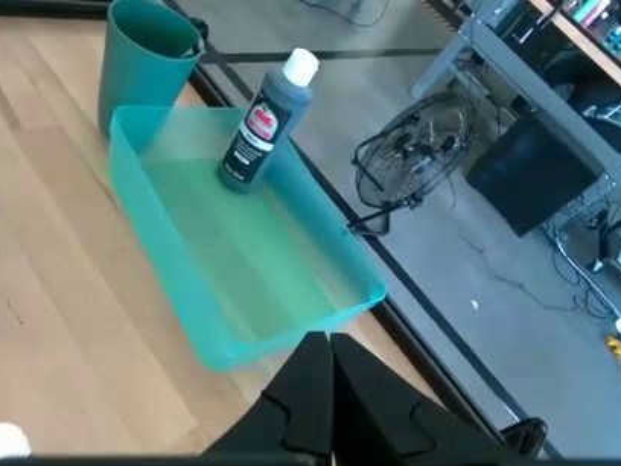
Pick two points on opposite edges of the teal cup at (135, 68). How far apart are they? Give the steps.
Actual size ≈ 7.9 cm
Opposite edges: (102, 65), (189, 75)
Size in the image = √((189 - 102)² + (75 - 65)²) = 88 px
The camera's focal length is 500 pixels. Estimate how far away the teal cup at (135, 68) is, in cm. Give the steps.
Depth = focal length · actual size / size in the image = 500 · 7.9 / 88 = 44.9 cm
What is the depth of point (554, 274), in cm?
262.8
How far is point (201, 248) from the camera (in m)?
0.483
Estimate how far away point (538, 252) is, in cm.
269.1
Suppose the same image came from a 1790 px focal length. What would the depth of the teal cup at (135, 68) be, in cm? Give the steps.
Depth = focal length · actual size / size in the image = 1790 · 7.9 / 88 = 160.7 cm
